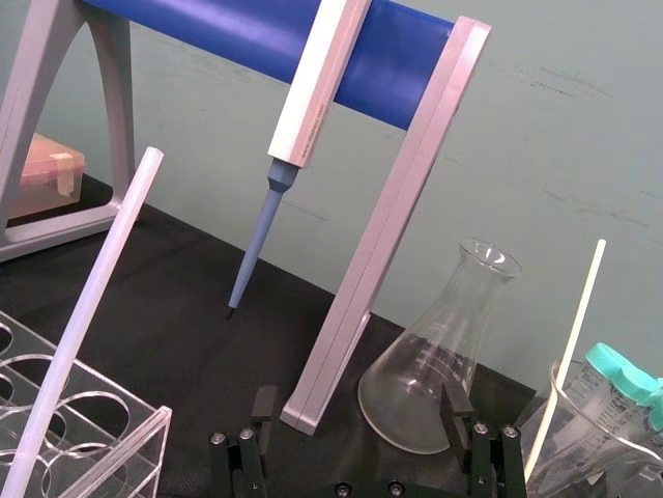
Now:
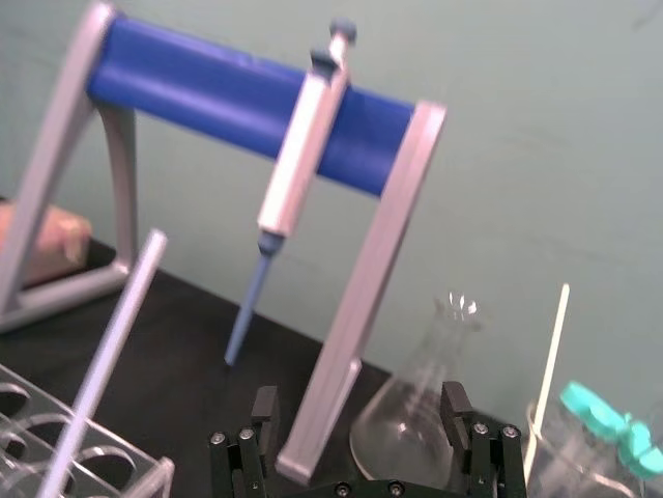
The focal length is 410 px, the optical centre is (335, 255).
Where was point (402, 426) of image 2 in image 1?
[413, 380]
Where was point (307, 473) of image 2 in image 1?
[313, 424]
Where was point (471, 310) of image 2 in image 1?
[499, 260]
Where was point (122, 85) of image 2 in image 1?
out of view
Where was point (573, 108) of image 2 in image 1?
[614, 49]
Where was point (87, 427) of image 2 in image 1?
[78, 370]
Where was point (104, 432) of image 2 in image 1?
[96, 375]
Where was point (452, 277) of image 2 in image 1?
[464, 231]
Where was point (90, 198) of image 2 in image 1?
[85, 135]
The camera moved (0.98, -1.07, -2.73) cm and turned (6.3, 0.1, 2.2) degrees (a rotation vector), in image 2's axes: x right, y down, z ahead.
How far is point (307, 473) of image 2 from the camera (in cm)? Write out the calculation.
Match in image 1: (313, 424)
Lens distortion: small
With the camera's turn undone = (313, 424) rotated by (-6.3, -0.1, -2.2) degrees = (319, 480)
Disparity in x = 319 - 307 = 12 px
Pixels from centre = 319 - 335 = -16 px
Depth = (focal length × move right - pixels from centre × move ahead) / disparity = (410 × 0.98 - (-16) × (-2.73)) / 12 = (401.8 - 43.68) / 12 = 358.12 / 12 = 29.8 cm
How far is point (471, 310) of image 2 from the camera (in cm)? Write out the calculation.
Match in image 1: (499, 260)
Lens distortion: small
With the camera's turn undone = (499, 260) rotated by (-6.3, -0.1, -2.2) degrees = (500, 299)
Disparity in x = 500 - 471 = 29 px
Pixels from centre = 500 - 335 = 165 px
Depth = (focal length × move right - pixels from centre × move ahead) / disparity = (410 × 0.98 - 165 × (-2.73)) / 29 = (401.8 - (-450.45)) / 29 = 852.25 / 29 = 29.4 cm
